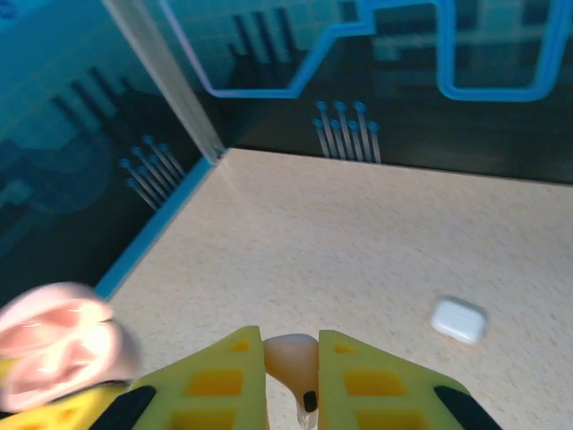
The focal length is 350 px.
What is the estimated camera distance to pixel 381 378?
7.0 centimetres

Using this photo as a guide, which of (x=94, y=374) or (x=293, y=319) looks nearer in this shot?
(x=94, y=374)

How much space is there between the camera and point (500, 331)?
0.424 metres

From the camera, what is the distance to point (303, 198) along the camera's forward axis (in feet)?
2.216

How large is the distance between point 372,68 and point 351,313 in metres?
0.366

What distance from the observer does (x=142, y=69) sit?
716 mm

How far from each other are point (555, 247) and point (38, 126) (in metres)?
0.811

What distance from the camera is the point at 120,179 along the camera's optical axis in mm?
724

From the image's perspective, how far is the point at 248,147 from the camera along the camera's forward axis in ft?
2.753

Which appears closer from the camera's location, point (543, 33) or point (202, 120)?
point (543, 33)

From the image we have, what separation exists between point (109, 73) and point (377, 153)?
531 millimetres

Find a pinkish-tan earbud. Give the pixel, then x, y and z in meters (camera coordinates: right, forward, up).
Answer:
(288, 354), at (0.000, 0.087, -0.034)

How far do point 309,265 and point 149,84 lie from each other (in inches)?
20.16

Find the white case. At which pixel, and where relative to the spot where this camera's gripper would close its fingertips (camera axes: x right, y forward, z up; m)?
(458, 321), offset (0.208, 0.334, -0.091)

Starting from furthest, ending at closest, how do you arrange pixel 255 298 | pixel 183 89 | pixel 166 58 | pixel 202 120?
pixel 202 120
pixel 183 89
pixel 166 58
pixel 255 298

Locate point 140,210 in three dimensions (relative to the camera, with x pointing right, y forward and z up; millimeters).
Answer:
(-327, 775, 19)

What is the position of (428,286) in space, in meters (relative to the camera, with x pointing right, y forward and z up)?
(0.197, 0.489, -0.095)

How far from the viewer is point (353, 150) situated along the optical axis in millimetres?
681

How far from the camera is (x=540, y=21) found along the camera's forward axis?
1.280 ft
